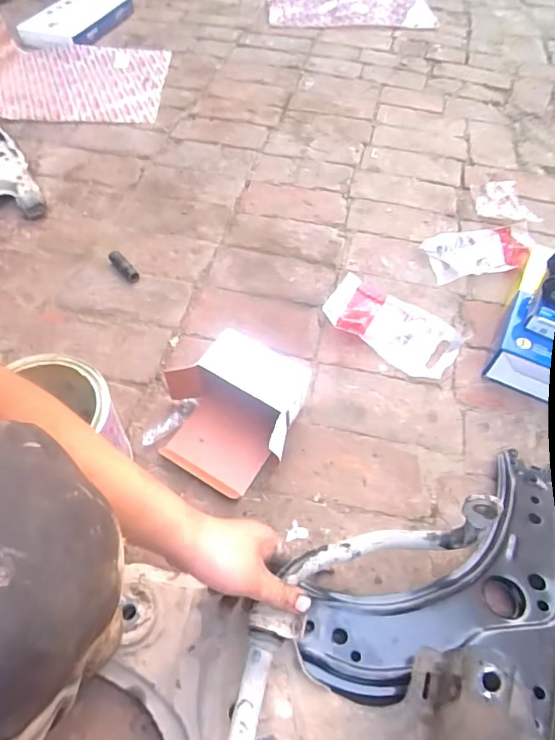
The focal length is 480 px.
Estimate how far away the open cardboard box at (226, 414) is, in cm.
69.3
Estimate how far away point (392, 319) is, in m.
0.804
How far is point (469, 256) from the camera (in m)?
0.917
